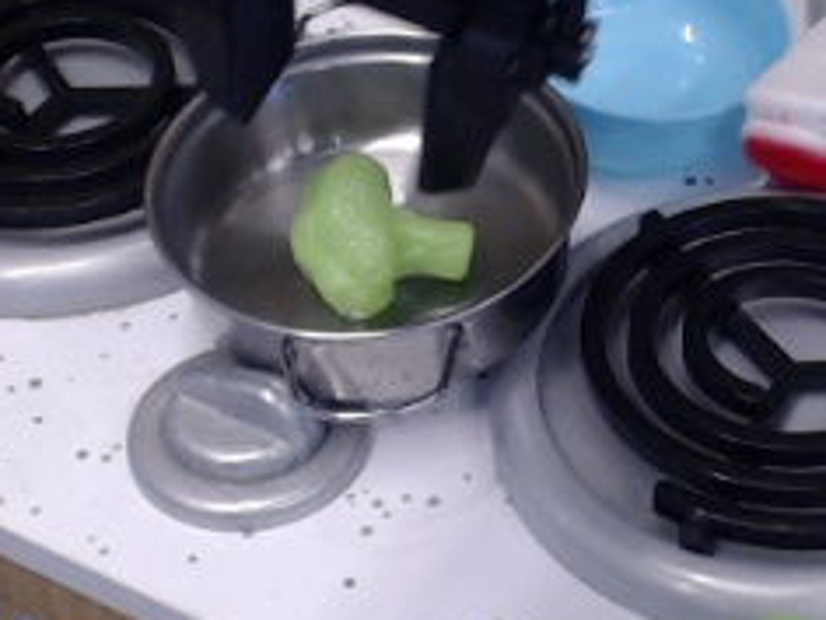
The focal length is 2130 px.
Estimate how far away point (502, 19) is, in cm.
41.6
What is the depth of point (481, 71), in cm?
42.0
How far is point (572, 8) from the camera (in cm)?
41.5
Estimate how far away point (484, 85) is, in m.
0.423
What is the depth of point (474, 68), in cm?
42.0
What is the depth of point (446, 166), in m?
0.447
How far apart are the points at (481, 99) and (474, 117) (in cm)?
0.6
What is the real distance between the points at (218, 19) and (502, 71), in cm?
6.2
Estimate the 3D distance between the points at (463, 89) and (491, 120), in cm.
0.9
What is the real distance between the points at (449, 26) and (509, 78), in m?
0.016
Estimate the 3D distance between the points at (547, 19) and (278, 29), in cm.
7.7
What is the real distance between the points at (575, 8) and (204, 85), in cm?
8.9
